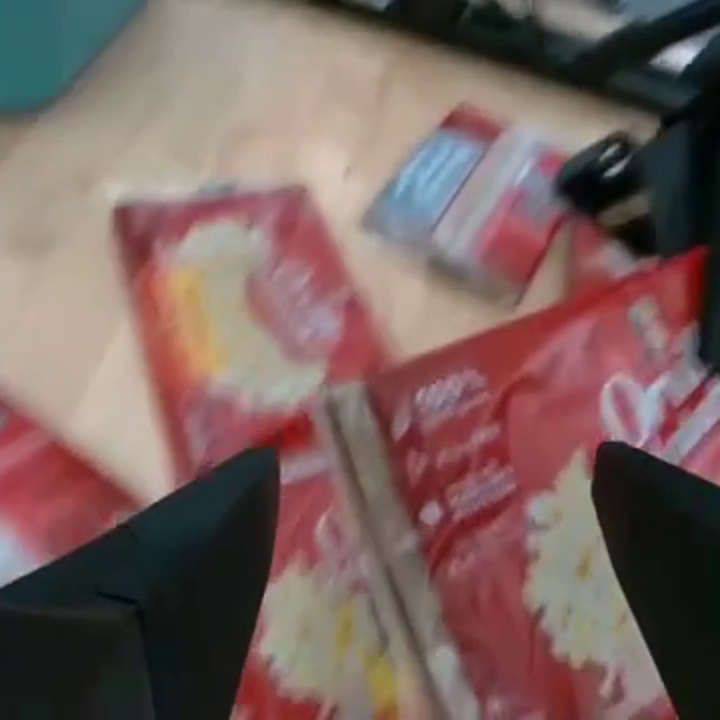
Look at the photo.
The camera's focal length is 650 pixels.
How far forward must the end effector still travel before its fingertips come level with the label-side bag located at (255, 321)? 20 cm
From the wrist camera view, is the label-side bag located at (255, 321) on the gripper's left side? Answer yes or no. yes
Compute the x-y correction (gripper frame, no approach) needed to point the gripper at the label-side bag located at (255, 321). left by 7 cm and down by 3 cm
